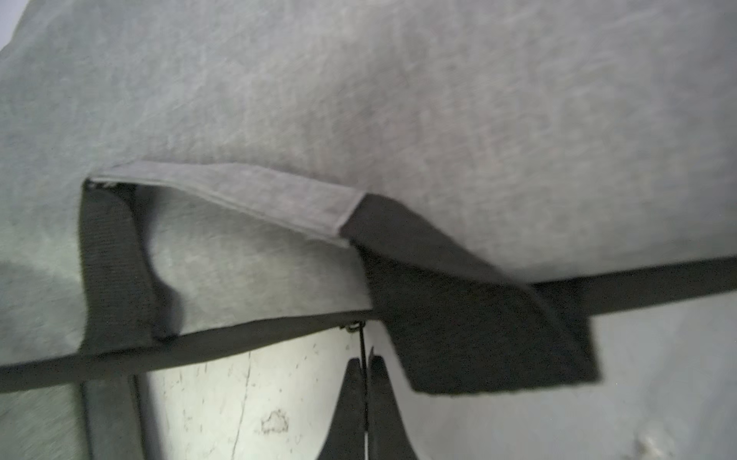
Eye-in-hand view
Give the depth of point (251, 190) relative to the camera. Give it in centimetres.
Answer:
7.6 cm
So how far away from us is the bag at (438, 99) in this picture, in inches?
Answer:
2.9 in
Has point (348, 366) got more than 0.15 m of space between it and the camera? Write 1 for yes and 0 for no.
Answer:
0
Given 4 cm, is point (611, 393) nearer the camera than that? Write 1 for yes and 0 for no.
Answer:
0
